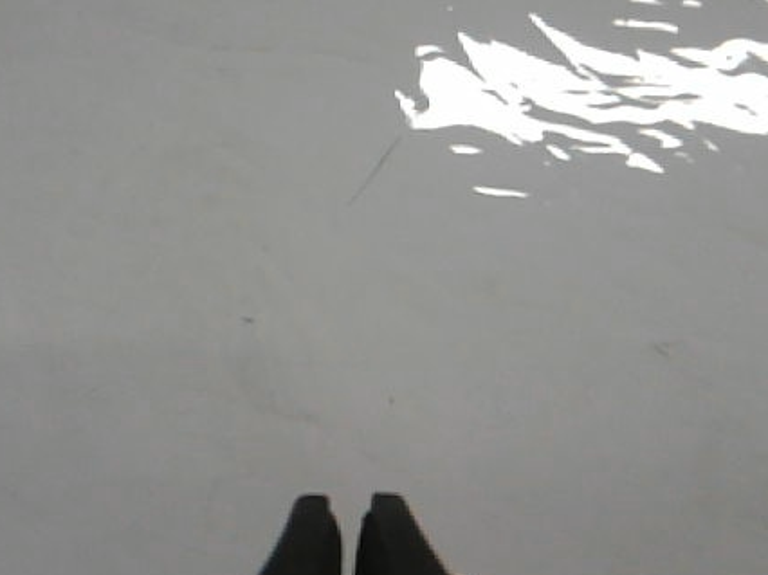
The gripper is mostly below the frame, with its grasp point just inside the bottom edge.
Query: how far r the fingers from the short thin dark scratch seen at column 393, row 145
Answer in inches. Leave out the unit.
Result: 3
